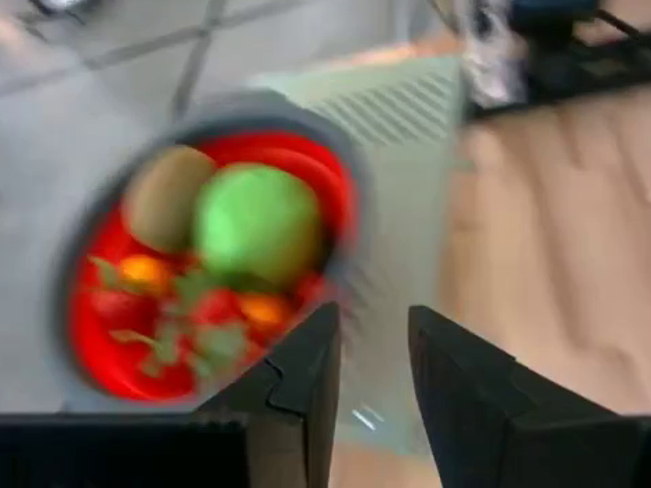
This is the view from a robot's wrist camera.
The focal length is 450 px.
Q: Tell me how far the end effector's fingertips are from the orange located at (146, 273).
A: My estimate: 0.207 meters.
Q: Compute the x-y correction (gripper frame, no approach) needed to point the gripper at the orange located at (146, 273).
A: Go 0.126 meters left and 0.056 meters down.
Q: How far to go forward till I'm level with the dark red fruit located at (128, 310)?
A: Around 0.131 meters to go.
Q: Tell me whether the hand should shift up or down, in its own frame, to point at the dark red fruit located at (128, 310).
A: The gripper should go down.
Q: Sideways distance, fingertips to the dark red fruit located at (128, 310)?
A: About 0.129 meters left.
